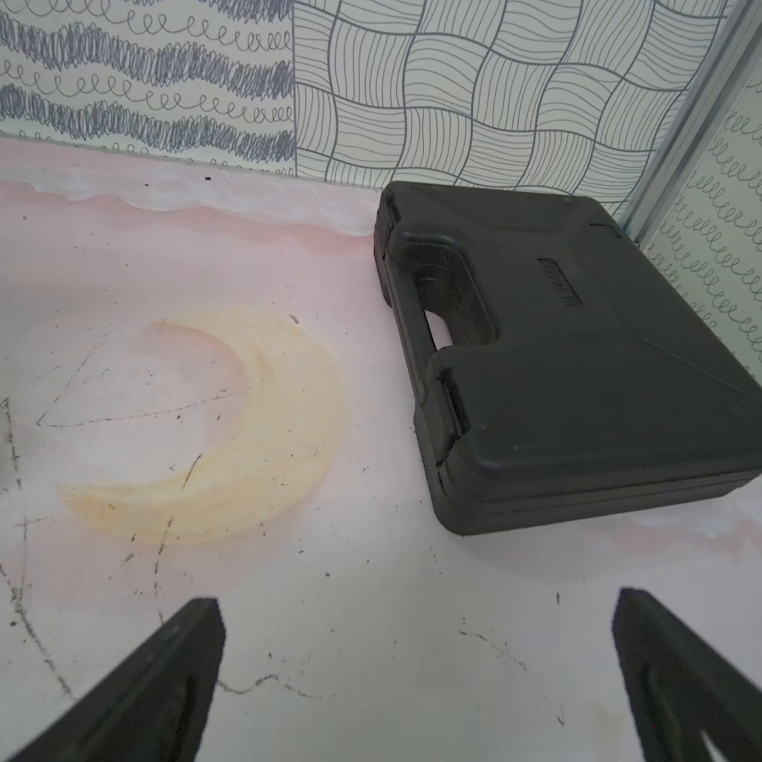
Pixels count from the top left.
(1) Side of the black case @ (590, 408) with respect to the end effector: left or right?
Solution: Right
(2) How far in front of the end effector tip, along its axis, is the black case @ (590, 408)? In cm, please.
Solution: 11 centimetres
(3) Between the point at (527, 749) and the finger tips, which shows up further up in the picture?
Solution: The finger tips
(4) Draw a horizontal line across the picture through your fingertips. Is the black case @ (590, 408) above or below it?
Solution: Above
